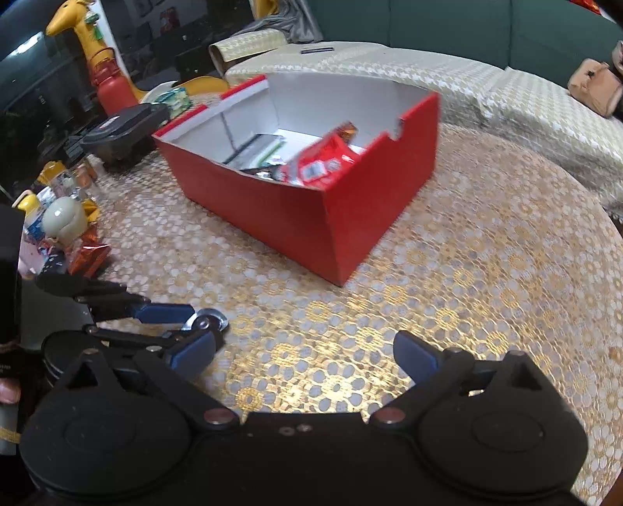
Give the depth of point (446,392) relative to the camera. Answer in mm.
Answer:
65 millimeters.
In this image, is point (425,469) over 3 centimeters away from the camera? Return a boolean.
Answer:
True
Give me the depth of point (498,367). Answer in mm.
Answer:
74 millimeters.
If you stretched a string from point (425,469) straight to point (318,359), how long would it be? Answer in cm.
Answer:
18 centimeters.
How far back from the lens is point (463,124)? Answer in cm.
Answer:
73 centimeters.
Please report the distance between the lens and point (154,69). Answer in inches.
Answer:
57 inches.
